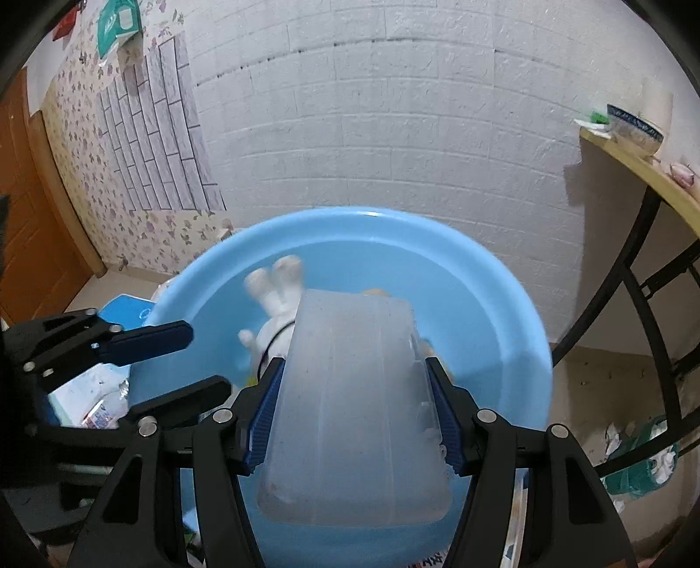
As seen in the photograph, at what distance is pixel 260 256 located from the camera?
0.224 m

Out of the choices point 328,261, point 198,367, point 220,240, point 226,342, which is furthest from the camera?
point 220,240

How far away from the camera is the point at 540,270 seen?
559mm

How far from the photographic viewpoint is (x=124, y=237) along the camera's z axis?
103.6 cm

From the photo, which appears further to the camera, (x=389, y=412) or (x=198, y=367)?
(x=198, y=367)

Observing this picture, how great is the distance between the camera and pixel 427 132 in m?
0.437

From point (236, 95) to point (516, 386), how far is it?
0.713m

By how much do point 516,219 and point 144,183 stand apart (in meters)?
1.201

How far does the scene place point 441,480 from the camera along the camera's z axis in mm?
69

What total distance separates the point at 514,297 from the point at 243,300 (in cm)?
21.0

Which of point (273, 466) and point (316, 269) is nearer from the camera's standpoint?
point (273, 466)

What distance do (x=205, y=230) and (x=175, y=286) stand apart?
78.3cm

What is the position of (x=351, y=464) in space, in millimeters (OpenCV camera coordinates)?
(0, 55, 74)

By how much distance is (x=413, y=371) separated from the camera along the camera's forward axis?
0.345 ft

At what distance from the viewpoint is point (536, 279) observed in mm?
582

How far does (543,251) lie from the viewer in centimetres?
52.1

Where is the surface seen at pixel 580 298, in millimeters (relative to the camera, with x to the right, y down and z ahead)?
(653, 11, 561)

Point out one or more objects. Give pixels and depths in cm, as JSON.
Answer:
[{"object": "box", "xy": [354, 406], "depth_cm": 9.3}]
